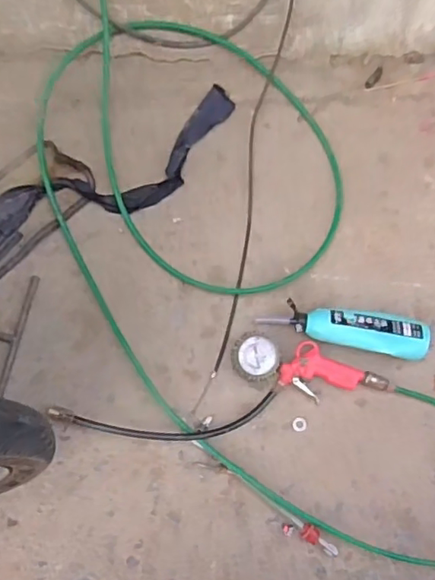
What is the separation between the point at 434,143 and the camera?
960 millimetres

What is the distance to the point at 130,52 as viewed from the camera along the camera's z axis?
93.5cm

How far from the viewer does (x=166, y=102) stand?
3.073 feet

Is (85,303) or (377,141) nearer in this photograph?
(85,303)

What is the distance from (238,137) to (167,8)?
0.206 metres

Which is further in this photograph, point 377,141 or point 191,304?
point 377,141

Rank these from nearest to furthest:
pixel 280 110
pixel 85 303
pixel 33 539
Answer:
pixel 33 539
pixel 85 303
pixel 280 110

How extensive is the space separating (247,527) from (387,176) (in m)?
0.575

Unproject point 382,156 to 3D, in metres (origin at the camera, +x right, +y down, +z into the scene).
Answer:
(0.258, -0.199, 0.948)

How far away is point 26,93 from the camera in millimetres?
922

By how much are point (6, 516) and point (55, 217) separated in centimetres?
43.1

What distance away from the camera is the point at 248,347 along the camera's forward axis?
82.9cm

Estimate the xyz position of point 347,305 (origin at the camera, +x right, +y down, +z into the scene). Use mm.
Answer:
(199, 27, 887)

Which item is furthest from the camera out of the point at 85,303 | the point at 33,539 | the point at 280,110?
the point at 280,110

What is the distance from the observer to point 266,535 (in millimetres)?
791

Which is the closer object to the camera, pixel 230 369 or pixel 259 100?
pixel 230 369

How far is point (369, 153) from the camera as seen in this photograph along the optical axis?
3.122 feet

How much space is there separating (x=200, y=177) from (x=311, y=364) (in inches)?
12.79

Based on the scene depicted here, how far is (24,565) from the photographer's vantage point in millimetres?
760

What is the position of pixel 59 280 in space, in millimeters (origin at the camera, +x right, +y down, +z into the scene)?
(-229, -8, 866)

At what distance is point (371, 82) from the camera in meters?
0.984

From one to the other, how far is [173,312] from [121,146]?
0.257 m

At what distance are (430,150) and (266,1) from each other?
0.330 m
